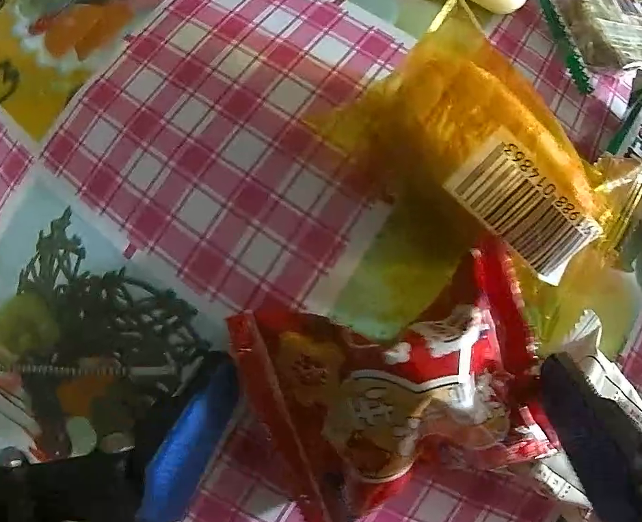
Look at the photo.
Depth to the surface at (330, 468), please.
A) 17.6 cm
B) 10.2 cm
B
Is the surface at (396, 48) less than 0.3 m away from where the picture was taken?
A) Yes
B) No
A
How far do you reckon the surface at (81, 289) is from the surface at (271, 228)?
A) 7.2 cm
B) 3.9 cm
A
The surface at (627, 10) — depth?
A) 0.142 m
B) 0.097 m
A
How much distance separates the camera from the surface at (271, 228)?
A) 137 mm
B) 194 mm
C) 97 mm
A
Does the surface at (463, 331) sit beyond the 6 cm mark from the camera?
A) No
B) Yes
B
